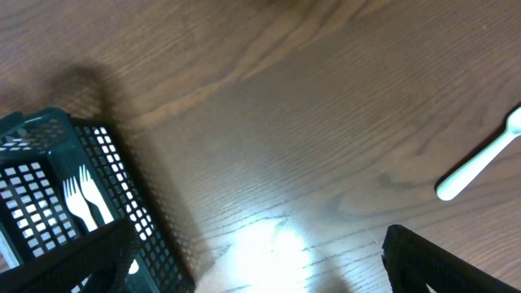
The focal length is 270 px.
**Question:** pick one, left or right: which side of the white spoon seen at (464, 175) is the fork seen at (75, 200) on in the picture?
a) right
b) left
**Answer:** b

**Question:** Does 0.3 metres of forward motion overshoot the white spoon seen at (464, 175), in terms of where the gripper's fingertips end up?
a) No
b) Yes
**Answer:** b

